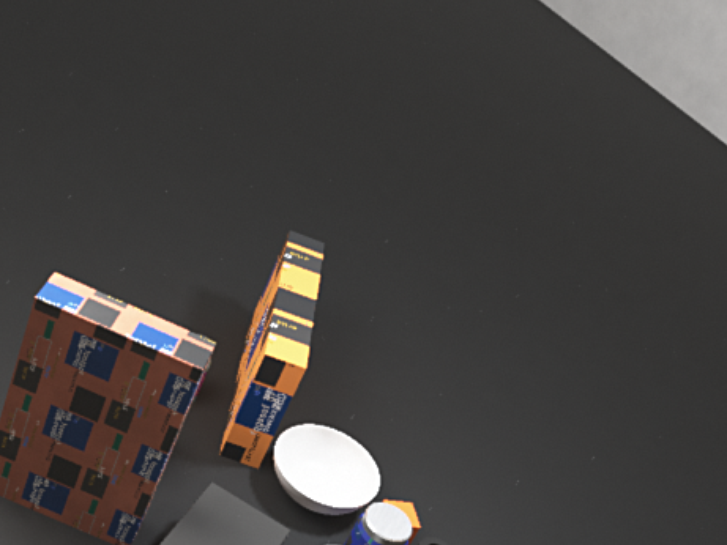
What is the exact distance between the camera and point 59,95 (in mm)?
2204

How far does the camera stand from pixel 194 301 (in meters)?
1.85

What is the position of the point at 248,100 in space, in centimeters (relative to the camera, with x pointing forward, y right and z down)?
(249.9, -24.7, -37.0)

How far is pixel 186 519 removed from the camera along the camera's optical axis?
1.37 meters

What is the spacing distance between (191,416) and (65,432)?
0.33m

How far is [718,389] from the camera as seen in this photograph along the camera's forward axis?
228.1 cm

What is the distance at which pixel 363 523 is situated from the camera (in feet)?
4.79

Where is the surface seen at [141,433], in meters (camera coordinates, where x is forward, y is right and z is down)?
(1.292, -0.251, 0.182)

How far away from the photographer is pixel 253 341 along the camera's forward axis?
1.70 metres

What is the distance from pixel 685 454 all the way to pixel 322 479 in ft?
2.48

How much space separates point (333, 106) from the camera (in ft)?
8.66

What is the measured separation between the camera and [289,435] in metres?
1.61

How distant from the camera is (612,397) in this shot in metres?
2.11

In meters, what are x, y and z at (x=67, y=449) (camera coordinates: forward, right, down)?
(1.323, -0.343, 0.205)
